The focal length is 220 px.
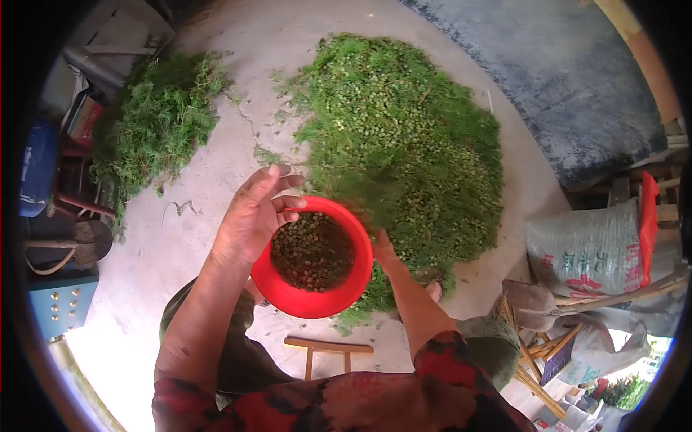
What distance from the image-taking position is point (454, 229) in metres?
0.77

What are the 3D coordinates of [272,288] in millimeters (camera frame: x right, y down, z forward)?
(-215, 188, 500)

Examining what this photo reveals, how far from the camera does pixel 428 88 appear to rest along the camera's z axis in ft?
2.45

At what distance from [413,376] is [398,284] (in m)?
0.22

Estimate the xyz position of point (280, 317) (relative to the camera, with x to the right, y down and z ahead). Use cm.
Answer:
(-27.1, 36.3, 67.1)

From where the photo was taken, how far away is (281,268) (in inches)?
21.91

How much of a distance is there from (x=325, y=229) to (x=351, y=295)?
188 mm

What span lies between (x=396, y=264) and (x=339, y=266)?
0.16m

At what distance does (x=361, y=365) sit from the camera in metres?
0.69

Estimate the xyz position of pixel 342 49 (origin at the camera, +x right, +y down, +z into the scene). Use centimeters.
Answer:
(-7.1, -68.0, 74.1)

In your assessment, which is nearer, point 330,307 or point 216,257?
point 216,257

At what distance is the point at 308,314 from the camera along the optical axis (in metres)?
0.44

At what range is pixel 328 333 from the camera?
27.21 inches

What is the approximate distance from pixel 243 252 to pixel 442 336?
31.2cm

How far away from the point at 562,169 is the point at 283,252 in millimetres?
1587

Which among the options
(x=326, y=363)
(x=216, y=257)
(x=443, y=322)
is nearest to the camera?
(x=216, y=257)

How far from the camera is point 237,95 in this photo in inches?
28.17

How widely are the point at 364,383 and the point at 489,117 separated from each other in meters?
1.06

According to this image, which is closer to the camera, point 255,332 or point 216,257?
point 216,257

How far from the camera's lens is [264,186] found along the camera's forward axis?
23.8cm

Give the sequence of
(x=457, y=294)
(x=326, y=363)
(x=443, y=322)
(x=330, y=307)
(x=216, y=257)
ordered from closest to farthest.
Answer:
(x=216, y=257) → (x=443, y=322) → (x=330, y=307) → (x=326, y=363) → (x=457, y=294)

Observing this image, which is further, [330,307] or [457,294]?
[457,294]

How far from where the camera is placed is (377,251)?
54.8 cm
